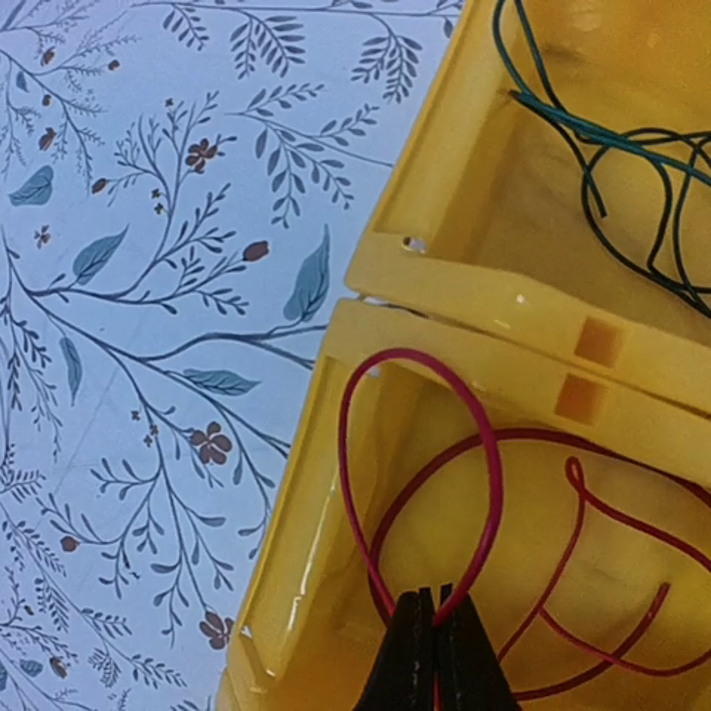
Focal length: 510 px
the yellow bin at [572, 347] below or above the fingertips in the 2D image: above
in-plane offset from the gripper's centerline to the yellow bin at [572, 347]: 0.8in to the right / 2.2in up
